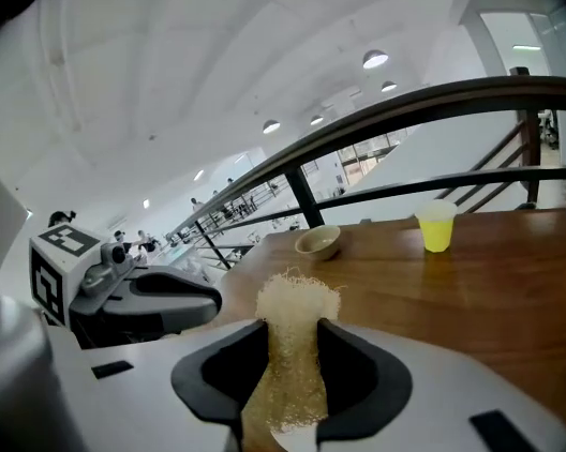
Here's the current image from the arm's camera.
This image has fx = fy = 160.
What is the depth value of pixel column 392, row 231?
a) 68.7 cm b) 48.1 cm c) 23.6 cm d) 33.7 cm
d
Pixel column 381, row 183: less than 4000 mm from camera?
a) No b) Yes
b
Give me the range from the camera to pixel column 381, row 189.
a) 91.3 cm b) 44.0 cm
b
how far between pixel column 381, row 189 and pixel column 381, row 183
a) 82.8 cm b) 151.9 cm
b
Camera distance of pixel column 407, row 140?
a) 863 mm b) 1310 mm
b
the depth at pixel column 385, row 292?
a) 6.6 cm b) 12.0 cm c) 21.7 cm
c
